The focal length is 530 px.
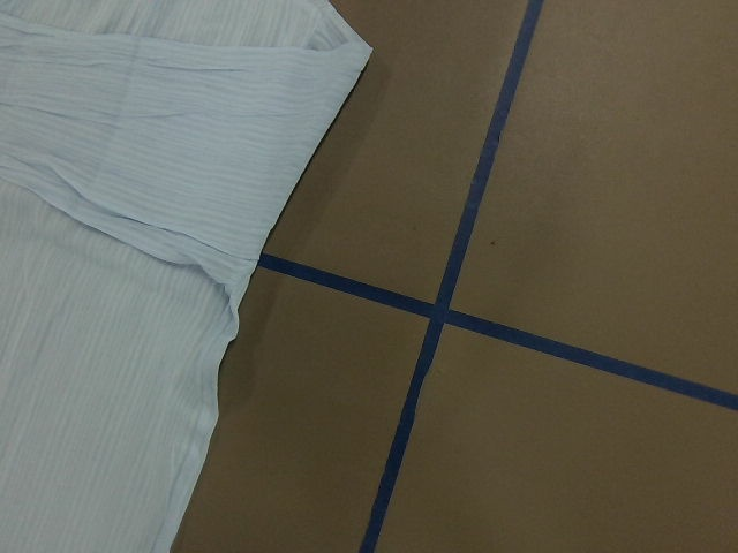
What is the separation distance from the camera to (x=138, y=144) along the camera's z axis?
387 mm

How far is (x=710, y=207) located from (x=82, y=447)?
464mm

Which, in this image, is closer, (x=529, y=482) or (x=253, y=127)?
(x=529, y=482)

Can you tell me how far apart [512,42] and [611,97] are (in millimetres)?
79

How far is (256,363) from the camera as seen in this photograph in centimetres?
37.2

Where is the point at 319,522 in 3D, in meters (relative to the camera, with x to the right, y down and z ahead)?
(-0.034, 0.168, 0.362)

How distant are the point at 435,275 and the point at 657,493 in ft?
0.67

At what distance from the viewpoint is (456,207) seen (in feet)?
1.21

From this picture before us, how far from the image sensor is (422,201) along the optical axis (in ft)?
1.22

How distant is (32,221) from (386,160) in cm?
26.0

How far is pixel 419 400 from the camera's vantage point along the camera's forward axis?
0.36m

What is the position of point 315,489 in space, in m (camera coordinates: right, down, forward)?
(-0.037, 0.146, 0.363)

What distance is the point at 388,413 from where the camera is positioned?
363 mm

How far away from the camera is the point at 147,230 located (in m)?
0.38

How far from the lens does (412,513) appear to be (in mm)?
358

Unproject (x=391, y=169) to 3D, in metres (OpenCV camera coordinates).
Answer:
(0.015, -0.074, 0.375)

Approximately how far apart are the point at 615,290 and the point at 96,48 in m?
0.41

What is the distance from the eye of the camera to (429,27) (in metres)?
0.38

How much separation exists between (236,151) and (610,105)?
0.26 meters
